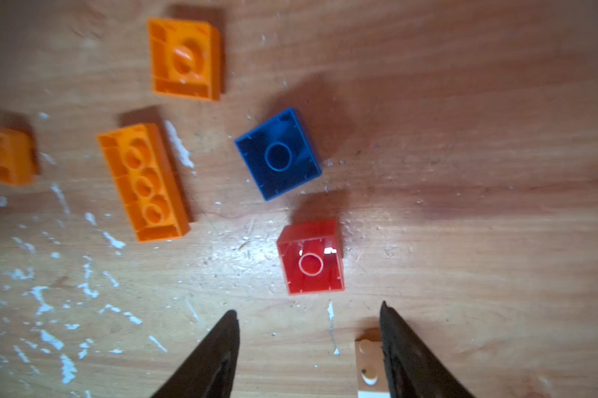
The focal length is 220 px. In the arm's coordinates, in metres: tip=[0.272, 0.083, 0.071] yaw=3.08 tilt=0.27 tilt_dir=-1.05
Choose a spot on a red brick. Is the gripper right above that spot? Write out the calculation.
Red brick: at (310, 256)
Where the gripper would land: (319, 277)
Error right in the picture ≈ -0.006 m
Error up in the picture ≈ 0.011 m
Picture right, in the arm's axes = (cos(yaw), sin(yaw)) = (cos(3.08), sin(3.08)) = (-0.998, 0.062)
Picture up, in the arm's axes = (-sin(yaw), cos(yaw)) = (-0.062, -0.998)
Move = error right × picture right + error up × picture up = -0.006 × (-0.998, 0.062) + 0.011 × (-0.062, -0.998) = (0.005, -0.011) m
Target = tip + move = (0.272, 0.083) + (0.005, -0.011) = (0.277, 0.072) m
Distance to move = √(0.005² + (-0.011)²) = 0.012 m
Lined up (within 0.02 m)? 0.012 < 0.02, so yes
